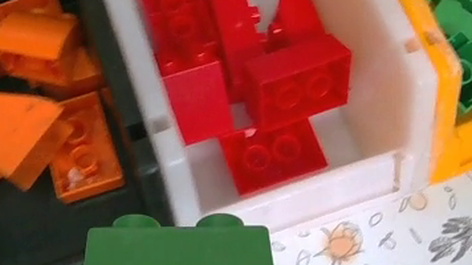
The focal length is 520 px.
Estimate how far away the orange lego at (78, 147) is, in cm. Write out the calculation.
Real size ≈ 4.9 cm
Edges: (64, 102), (93, 194)
Size in pixels = √((93 - 64)² + (194 - 102)²) = 96 px
Depth = focal length × real size / size in pixels = 520 × 4.9 / 96 = 26.5 cm
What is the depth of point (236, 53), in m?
0.262
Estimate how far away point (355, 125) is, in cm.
26.8
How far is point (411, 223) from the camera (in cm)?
27.2
